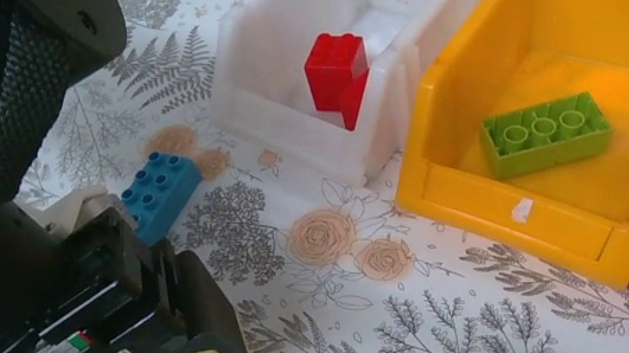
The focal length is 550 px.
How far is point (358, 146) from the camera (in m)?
0.296
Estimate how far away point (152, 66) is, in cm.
45.1
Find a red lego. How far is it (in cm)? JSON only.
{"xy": [338, 68], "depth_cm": 34.0}
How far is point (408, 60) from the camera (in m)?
0.284
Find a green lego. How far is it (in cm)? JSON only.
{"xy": [547, 132], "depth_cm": 31.4}
